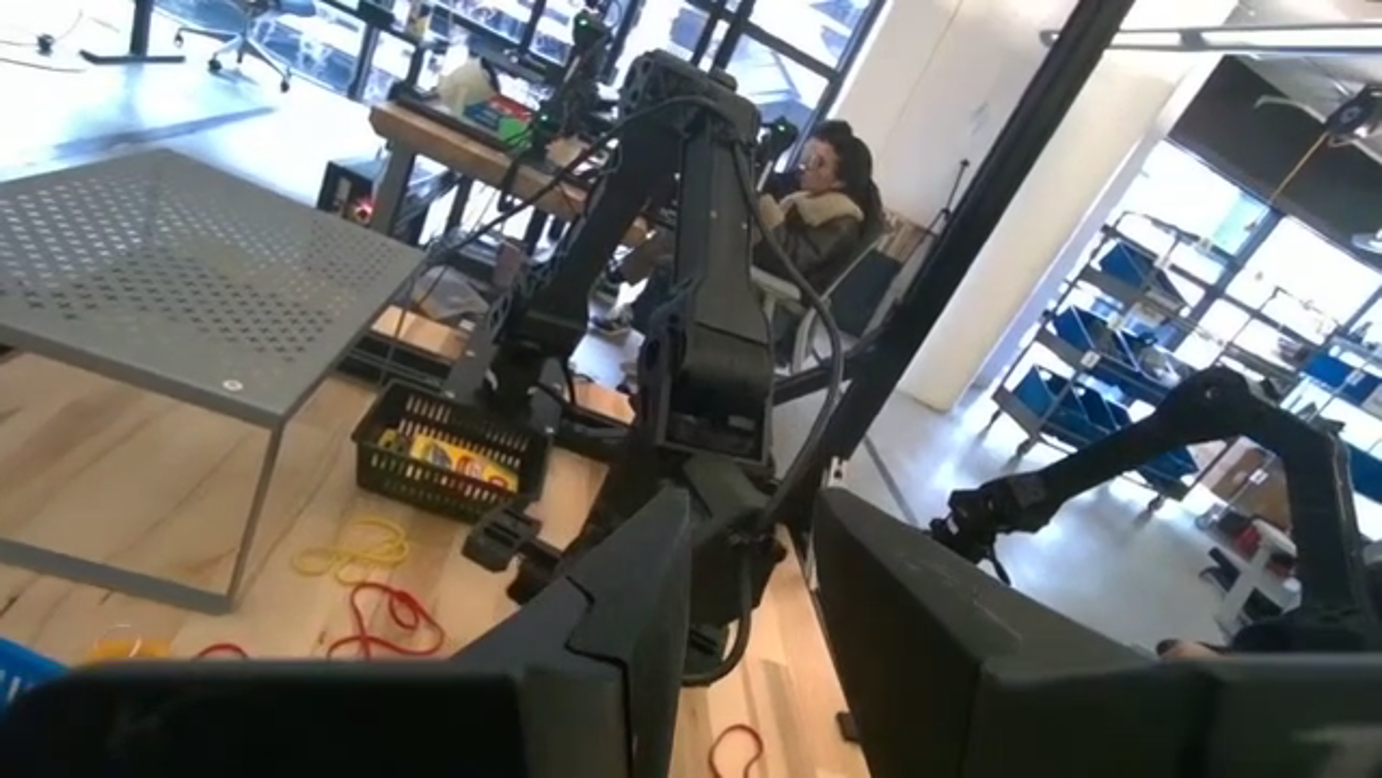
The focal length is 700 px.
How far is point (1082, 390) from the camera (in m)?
4.341
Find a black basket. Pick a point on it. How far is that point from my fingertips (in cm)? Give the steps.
Where the fingertips would meet: at (760, 517), depth ≈ 11.0 cm
Black basket: at (411, 409), depth ≈ 64.5 cm
Forward = object depth - fingertip depth = 64.5 - 11.0 = 53.5 cm
Right of the fingertips ≈ -27.3 cm
Down from the fingertips ≈ -0.6 cm
Straight-line distance = √(forward² + right² + down²) = √(53.5² + (-27.3)² + (-0.6)²) = 60.1 cm
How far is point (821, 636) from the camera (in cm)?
68.0
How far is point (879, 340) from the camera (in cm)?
73.9
